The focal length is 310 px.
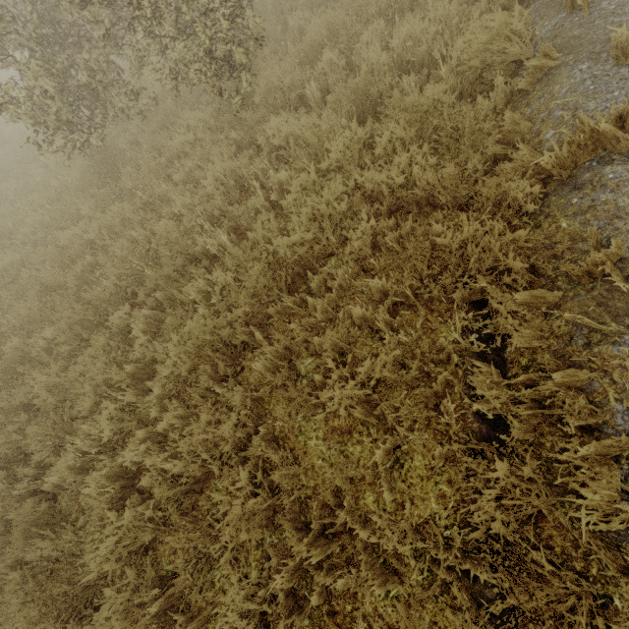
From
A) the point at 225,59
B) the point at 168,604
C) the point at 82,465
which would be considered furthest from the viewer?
the point at 225,59

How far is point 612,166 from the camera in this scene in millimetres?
2438

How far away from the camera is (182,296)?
13.3 feet

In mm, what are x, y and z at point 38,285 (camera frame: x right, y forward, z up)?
(-4927, 5621, 518)

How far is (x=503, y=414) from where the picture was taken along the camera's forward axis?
229cm

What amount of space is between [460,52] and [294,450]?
4.75 metres

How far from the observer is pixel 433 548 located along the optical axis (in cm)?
223

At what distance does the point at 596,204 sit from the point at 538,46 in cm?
224

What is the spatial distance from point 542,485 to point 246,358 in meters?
2.88

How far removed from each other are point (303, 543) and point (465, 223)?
2.81 m

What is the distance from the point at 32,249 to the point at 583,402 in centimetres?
967

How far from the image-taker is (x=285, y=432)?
10.3ft

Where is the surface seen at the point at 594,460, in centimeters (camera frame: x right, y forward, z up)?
(168, 188, -87)

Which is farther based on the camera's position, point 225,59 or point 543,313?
point 225,59

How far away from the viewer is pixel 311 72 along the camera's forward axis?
514 centimetres

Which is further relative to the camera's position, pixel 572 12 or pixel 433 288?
pixel 572 12

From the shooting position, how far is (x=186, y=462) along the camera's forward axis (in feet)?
9.54

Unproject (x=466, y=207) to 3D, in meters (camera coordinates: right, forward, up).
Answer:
(1.60, 3.32, 1.13)

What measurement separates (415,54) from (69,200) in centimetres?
713

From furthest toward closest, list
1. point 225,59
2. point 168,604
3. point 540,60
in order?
1. point 225,59
2. point 540,60
3. point 168,604

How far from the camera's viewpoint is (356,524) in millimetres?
2445

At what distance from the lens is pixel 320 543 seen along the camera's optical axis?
2512 mm

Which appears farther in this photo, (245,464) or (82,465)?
(82,465)
